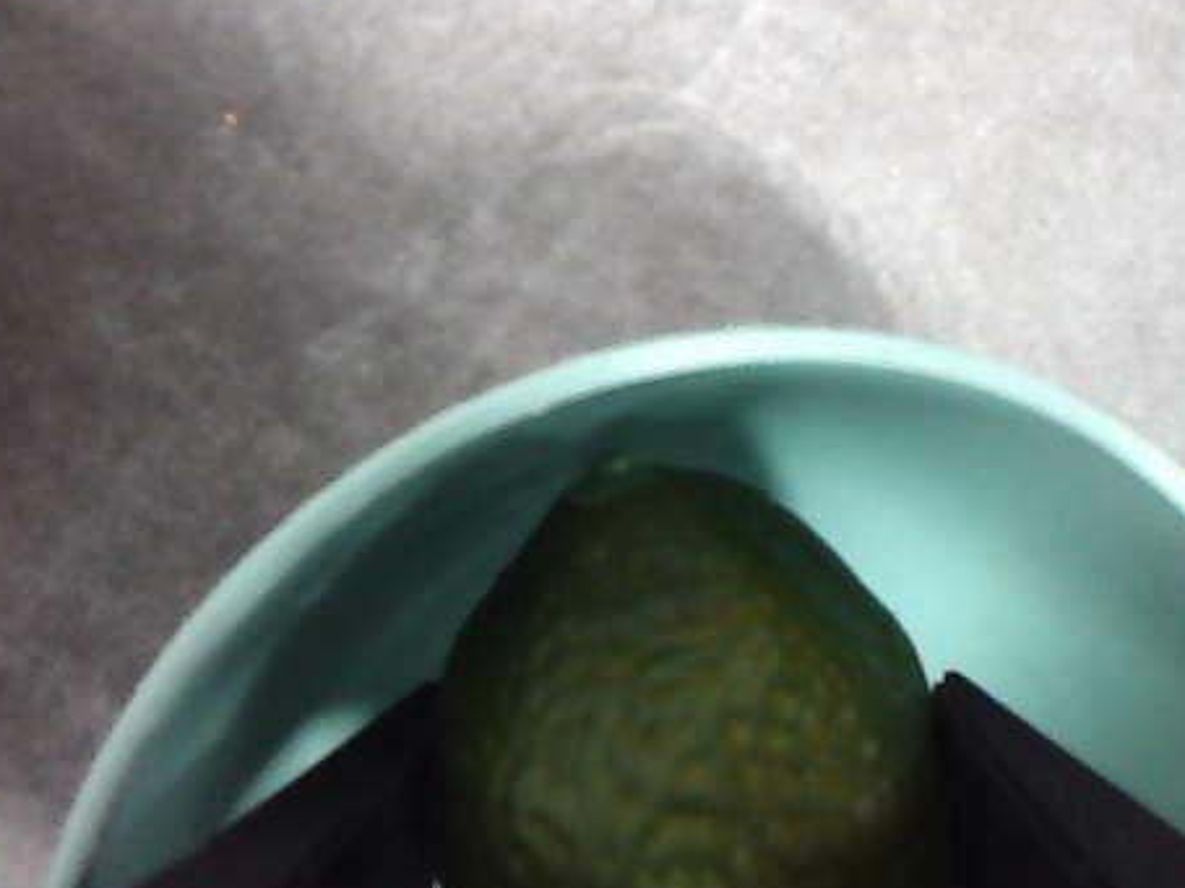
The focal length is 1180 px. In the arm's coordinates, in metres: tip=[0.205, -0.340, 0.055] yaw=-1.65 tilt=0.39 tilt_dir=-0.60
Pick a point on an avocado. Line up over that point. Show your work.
Avocado: at (691, 777)
Where the gripper would land: (703, 712)
Offset right in the picture ≈ -0.008 m
Offset up in the picture ≈ 0.003 m
Picture right, in the arm's axes = (cos(yaw), sin(yaw)) = (cos(-1.65), sin(-1.65)) = (-0.079, -0.997)
Picture up, in the arm's axes = (-sin(yaw), cos(yaw)) = (0.997, -0.079)
Move = offset right × picture right + offset up × picture up = -0.008 × (-0.079, -0.997) + 0.003 × (0.997, -0.079) = (0.004, 0.008) m
Target = tip + move = (0.205, -0.340) + (0.004, 0.008) = (0.209, -0.332) m
Length of the move = √(0.004² + 0.008²) = 0.009 m
Lined up to begin with (within 0.02 m)? 0.009 < 0.02, so yes
